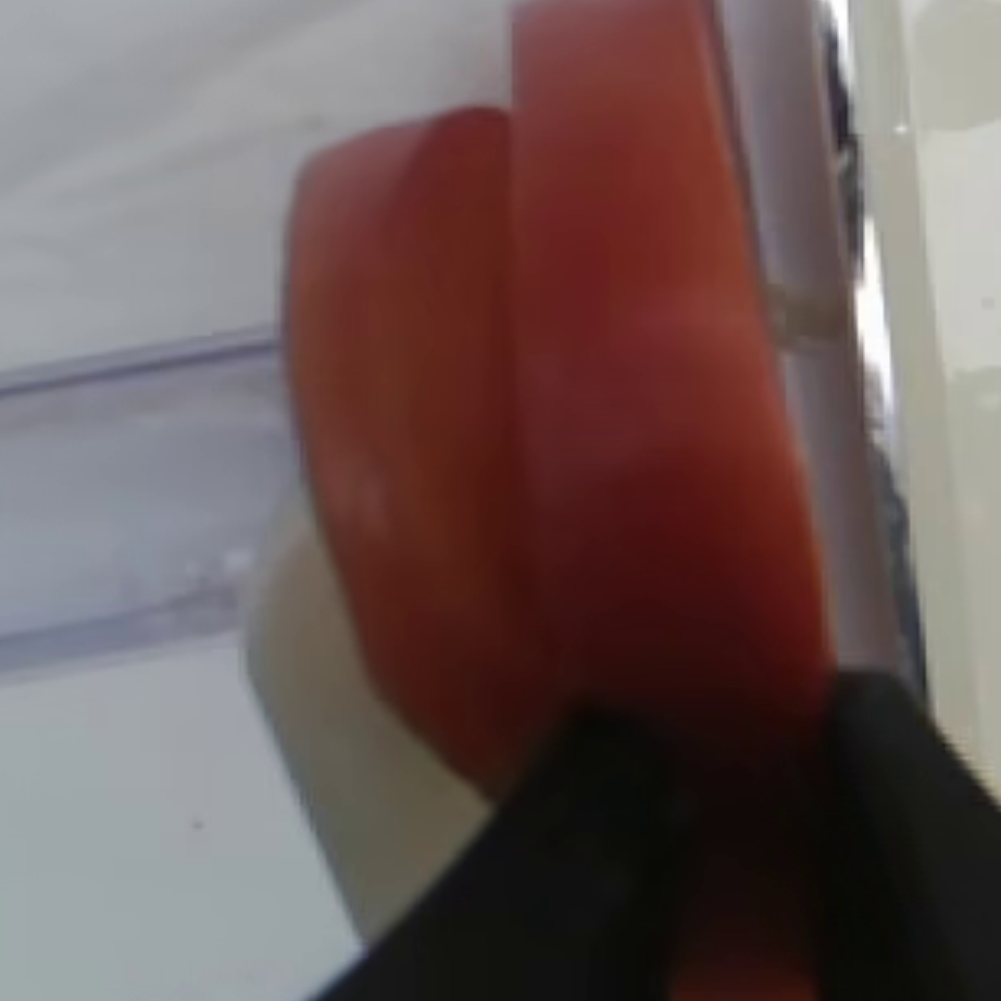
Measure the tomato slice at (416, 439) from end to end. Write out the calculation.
Real size ≈ 4.6 cm
Endpoints: (388, 128), (445, 755)
Size in the image = sqrt((445 - 388)^2 + (755 - 128)^2) = 630 px
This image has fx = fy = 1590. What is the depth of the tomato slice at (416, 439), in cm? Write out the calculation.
Distance from the camera = focal length * real size / size in the image = 1590 * 4.6 / 630 = 11.6 cm
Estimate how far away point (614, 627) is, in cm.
10.0
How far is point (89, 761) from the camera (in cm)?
18.7
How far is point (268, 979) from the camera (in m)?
0.203
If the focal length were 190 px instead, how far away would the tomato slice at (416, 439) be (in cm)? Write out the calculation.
Distance from the camera = focal length * real size / size in the image = 190 * 4.6 / 630 = 1.4 cm
